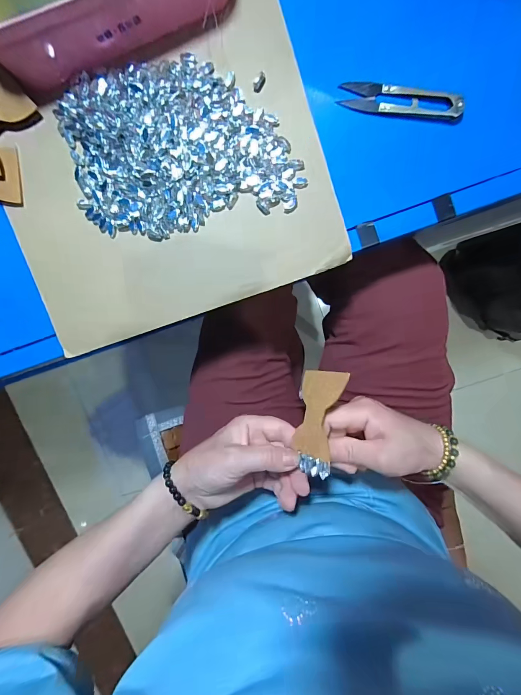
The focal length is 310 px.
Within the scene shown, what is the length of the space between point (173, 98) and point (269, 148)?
87 mm

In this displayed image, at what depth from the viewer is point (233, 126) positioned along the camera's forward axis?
0.27 meters

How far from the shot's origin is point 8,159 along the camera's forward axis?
0.28 m

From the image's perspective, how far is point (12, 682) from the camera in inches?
8.04

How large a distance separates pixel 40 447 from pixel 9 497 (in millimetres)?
520

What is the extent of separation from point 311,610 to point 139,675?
108 millimetres

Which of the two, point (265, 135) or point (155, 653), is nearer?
point (155, 653)

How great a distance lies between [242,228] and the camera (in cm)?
28.4

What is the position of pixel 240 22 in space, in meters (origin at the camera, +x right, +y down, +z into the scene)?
(-0.017, -0.273, 0.262)

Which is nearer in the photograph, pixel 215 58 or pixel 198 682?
pixel 198 682

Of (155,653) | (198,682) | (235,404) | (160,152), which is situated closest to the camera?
(198,682)

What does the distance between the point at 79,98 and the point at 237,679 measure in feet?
1.39

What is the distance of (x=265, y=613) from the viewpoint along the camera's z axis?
18.5 centimetres

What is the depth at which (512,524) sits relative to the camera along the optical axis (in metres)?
0.26

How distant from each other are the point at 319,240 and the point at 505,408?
5.201 feet

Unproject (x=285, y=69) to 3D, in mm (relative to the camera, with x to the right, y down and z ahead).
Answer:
(21, -236, 266)

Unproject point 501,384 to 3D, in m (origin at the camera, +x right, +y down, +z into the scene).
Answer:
(1.067, 0.162, 1.378)

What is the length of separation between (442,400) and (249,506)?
0.26 metres

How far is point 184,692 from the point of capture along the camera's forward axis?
16.3 centimetres

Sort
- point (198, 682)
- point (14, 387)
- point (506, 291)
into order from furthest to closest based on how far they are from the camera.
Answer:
point (14, 387) > point (506, 291) > point (198, 682)

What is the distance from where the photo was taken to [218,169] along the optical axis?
26.7cm

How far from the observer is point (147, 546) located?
0.874 feet

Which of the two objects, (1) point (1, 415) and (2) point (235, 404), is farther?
(1) point (1, 415)
